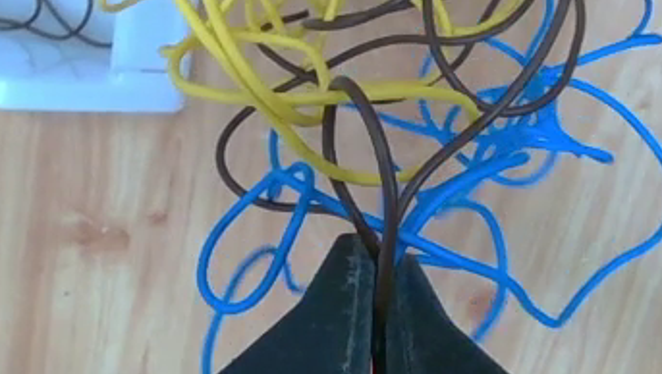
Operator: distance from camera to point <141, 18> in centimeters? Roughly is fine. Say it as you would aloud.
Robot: thirty centimetres
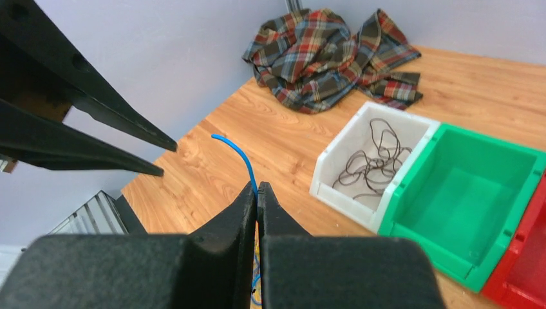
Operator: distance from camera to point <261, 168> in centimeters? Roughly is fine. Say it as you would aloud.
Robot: fifty-six centimetres
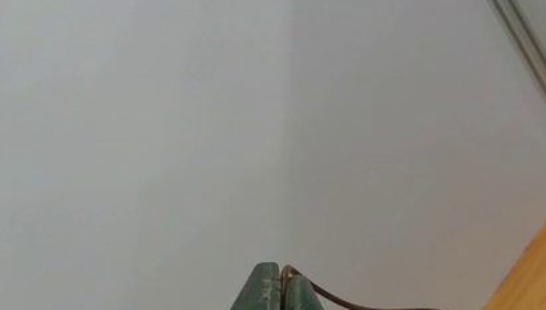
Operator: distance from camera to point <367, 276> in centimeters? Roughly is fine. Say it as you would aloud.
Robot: eighty-four centimetres
